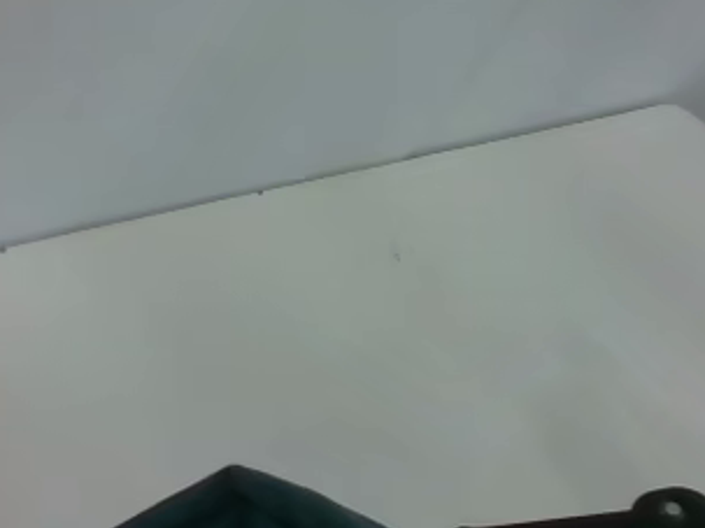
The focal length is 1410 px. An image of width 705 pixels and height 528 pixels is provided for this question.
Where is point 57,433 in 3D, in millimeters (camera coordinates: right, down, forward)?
(-93, 54, 443)

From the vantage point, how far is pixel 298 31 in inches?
19.68

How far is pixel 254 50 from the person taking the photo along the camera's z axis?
49.0 cm

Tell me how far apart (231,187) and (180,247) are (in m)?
0.041

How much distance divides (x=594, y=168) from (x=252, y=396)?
307mm

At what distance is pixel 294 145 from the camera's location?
1.864 feet

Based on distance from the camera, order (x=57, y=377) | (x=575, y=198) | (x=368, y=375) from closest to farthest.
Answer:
(x=57, y=377), (x=368, y=375), (x=575, y=198)

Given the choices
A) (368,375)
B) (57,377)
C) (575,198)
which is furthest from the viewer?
(575,198)

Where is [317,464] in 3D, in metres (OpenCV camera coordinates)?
(-0.012, 0.070, 0.494)

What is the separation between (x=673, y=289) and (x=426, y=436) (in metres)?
0.217

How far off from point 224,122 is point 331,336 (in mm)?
93

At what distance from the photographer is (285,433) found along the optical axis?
1.626ft

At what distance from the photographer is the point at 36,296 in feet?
1.571

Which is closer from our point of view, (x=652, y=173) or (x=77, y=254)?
(x=77, y=254)

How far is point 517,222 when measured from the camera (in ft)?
2.196

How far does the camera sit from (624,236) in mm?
712

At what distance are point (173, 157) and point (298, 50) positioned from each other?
6.0 centimetres

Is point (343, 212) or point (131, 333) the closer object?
point (131, 333)

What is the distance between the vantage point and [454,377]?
1.859ft

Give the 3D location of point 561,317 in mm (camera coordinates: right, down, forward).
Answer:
(93, 24, 634)

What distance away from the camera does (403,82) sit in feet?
1.930

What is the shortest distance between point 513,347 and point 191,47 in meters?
0.211

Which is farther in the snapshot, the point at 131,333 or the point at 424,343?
the point at 424,343
